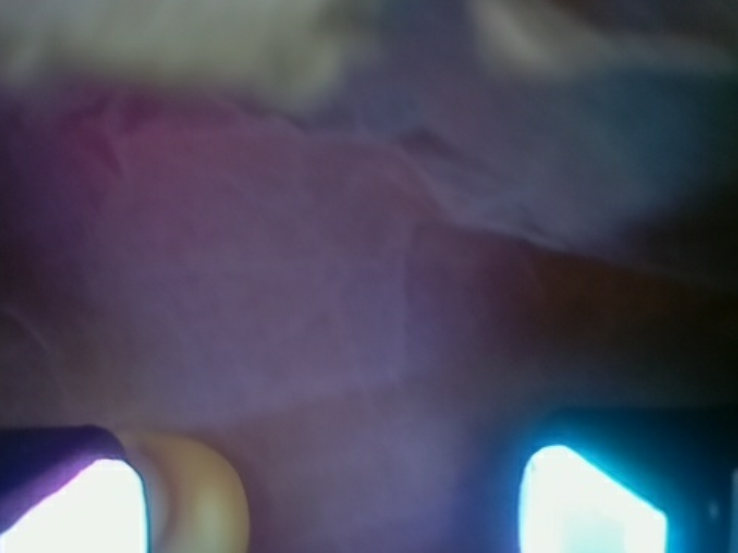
The distance between the lens and the crumpled brown bag wall at 303,29 is 10.4 cm.
The surface at 714,291 lies at roughly 10.5 cm from the camera.
From the lens, the surface at 305,2 is about 10.5 cm away.
The image puts the surface at 84,319 at a depth of 9.3 cm.
